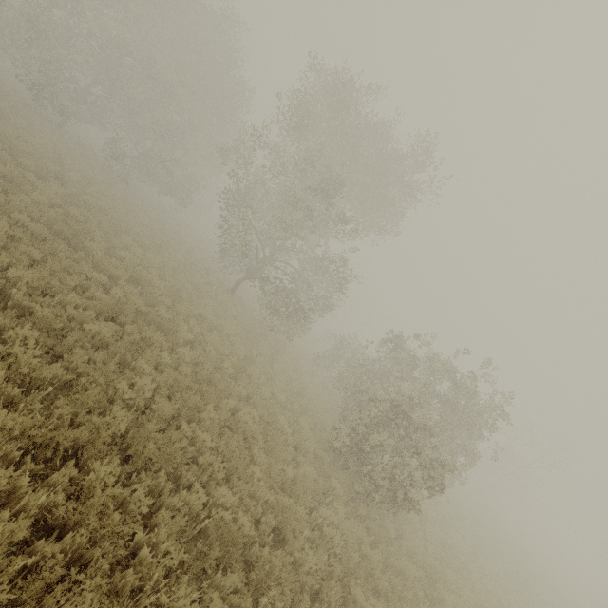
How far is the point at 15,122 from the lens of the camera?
1647 cm

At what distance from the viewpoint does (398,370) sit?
17.3 m

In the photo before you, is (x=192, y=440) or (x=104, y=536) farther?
(x=192, y=440)

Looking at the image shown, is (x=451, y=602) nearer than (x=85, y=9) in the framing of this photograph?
Yes

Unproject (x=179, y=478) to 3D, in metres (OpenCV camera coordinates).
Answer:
(-2.37, 3.30, 5.76)

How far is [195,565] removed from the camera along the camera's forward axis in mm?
4660

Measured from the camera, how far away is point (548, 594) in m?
20.2

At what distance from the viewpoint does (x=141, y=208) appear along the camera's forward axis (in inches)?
982

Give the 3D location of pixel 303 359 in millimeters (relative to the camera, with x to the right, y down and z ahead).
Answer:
(-36, 4208, 23016)

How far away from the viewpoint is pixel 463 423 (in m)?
13.3

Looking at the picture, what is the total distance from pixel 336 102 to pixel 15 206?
16046 mm

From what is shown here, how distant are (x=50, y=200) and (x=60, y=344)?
8.75 m

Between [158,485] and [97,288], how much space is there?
6.40m

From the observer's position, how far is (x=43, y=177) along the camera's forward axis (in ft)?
42.7

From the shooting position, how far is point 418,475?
30.9ft

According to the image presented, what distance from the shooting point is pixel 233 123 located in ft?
98.7

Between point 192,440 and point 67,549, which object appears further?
point 192,440

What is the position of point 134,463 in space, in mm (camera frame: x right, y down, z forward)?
(-2966, 2783, 5316)

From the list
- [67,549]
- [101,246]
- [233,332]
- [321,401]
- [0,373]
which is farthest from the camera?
[321,401]

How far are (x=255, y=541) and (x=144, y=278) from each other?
1019 cm

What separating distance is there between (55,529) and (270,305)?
51.8ft

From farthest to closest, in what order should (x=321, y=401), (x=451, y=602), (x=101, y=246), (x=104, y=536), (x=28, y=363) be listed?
(x=321, y=401)
(x=101, y=246)
(x=451, y=602)
(x=28, y=363)
(x=104, y=536)

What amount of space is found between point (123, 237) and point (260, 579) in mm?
14132
